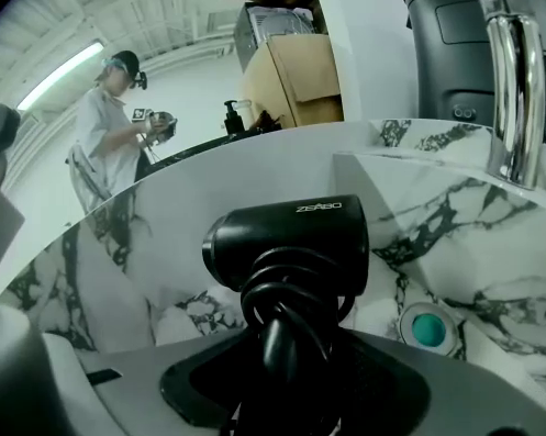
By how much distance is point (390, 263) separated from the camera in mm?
178

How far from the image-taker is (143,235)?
6.87 inches

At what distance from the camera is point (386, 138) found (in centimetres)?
20.4

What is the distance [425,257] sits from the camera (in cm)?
12.6

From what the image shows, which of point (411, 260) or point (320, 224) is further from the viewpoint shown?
point (411, 260)

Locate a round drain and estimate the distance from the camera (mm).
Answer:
[425, 325], 99 mm

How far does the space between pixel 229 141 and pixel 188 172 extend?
1.567ft

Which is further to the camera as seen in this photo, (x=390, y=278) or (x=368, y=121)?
(x=368, y=121)

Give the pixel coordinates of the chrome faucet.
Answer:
[515, 81]

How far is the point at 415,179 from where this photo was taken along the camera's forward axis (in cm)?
11.8

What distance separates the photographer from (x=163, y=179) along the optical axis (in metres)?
0.162

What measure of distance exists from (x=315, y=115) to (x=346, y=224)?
62.9 centimetres

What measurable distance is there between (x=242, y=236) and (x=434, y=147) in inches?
9.20

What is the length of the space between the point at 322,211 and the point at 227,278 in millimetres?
79

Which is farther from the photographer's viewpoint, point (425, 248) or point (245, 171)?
point (245, 171)

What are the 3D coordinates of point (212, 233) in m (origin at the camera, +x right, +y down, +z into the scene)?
(-0.043, 0.010, 0.116)

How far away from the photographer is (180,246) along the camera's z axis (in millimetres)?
194

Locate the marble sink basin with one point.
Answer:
(493, 268)

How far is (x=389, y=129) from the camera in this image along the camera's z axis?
0.634 feet

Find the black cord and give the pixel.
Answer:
[286,294]

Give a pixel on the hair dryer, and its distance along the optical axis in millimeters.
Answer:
(292, 244), 93 millimeters

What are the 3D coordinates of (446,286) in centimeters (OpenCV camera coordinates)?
(17.6, 6.3, 10.5)
